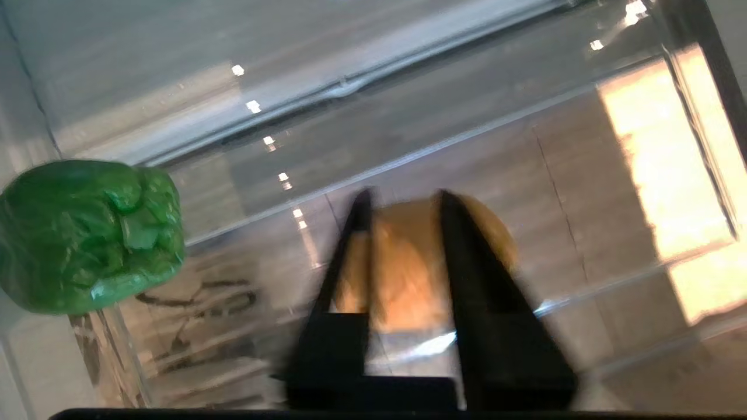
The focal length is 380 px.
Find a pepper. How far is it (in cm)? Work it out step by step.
Position in the image: (88, 233)
Opposite edges: (92, 160), (92, 311)
Apparent size = 311 - 160 = 151 px
Actual size ~ 6.9 cm
Distance = focal length * actual size / apparent size = 380 * 6.9 / 151 = 17.4 cm
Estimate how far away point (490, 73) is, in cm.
27.7
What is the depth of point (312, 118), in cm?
27.7
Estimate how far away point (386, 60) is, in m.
0.246
